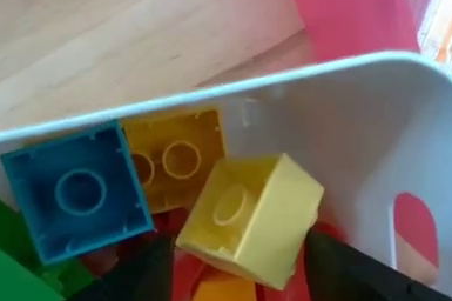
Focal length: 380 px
1. If the blue studded block at x=78, y=192 were slid straight toward the pale yellow studded plastic block at x=250, y=220, would it move right or left across the image?
Right
2. Always grabbing the rightmost remaining item in view, which of the pale yellow studded plastic block at x=250, y=220 or the darker yellow block at x=171, y=155 gets picked second?
The darker yellow block
3. Sorting by position in the frame with the highest in the image listed first, which of the darker yellow block at x=171, y=155 or the pale yellow studded plastic block at x=250, y=220 comes first?
The darker yellow block
4. If the robot turned its wrist camera as little as possible so that the blue studded block at x=78, y=192 ended up dead centre, would it turn right or left?
Left
